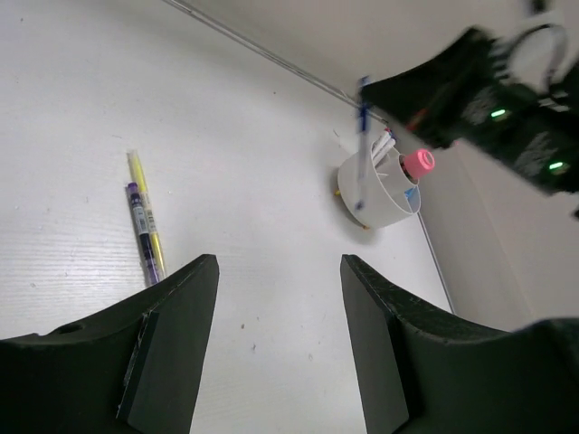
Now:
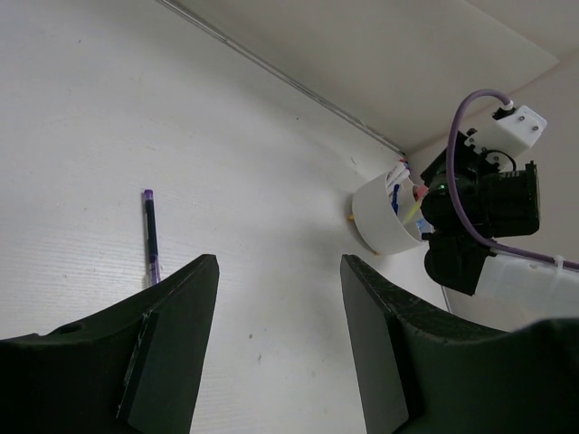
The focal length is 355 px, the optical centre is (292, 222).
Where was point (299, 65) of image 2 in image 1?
[272, 34]
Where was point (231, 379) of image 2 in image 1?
[226, 373]
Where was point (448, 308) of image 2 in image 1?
[440, 276]
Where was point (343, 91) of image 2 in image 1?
[320, 60]
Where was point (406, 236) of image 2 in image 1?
[395, 208]
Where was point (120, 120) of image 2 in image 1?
[79, 107]
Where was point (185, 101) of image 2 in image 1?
[150, 82]
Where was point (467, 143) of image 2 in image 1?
moved
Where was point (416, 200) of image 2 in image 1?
[403, 170]
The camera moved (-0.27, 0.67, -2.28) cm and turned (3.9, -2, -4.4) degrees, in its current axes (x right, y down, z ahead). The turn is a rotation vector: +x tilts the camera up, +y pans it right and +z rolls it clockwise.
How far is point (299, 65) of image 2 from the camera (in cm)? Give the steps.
In image 1: (272, 34)
Lens distortion: small
Without the rotation = (272, 34) rotated by (-3.9, 2, 4.4) degrees = (298, 64)
Parallax in x = 298 - 299 = -1 px, too small to triangulate
Estimated depth ≈ 73.0 cm
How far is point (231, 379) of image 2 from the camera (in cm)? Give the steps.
In image 1: (226, 373)
Lens distortion: small
Without the rotation = (226, 373) rotated by (-3.9, 2, 4.4) degrees = (224, 396)
Parallax in y = 396 - 379 = 17 px
Pixels from centre = 396 - 222 = 174 px
Depth = (focal length * move down - pixels from centre * move ahead) / parallax = (355 * 0.67 - 174 * (-2.28)) / 17 = (237.85 - (-396.72)) / 17 = 634.57 / 17 = 37.3 cm
